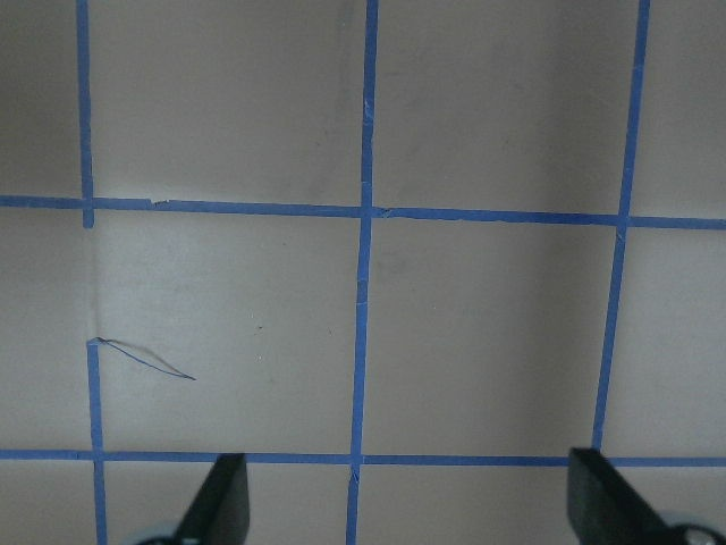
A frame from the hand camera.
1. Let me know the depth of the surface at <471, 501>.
Depth: 52.8 cm.
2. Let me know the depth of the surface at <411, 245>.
Depth: 48.4 cm.
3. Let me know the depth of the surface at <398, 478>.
Depth: 52.1 cm.
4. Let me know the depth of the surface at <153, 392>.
Depth: 49.6 cm.
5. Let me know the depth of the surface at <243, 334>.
Depth: 49.1 cm.
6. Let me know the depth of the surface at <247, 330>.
Depth: 49.0 cm.
